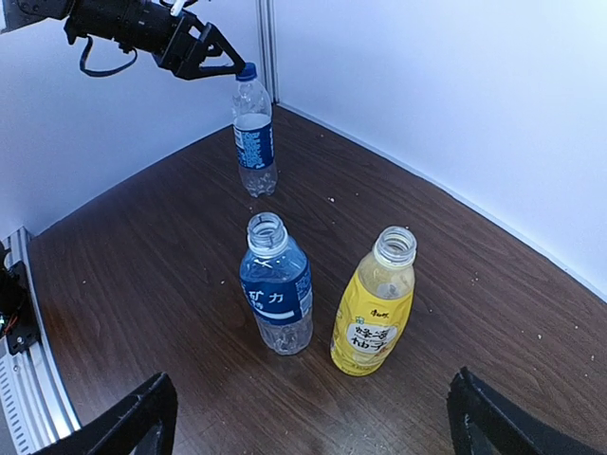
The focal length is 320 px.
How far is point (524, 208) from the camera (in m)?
0.49
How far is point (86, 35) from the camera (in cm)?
24.5
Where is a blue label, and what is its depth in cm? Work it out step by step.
Location: (281, 303)
Edges: (252, 306), (311, 289)
Span in the image = √((311 - 252)² + (306 - 289)²) = 61 px
Physical span ≈ 5.5 cm
Depth = focal length · physical span / span in the image = 320 · 5.5 / 61 = 28.9 cm
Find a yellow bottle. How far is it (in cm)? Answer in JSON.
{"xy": [374, 312], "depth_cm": 24.7}
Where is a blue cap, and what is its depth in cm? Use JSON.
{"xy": [251, 75], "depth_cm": 41.3}
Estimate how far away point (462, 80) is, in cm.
46.1
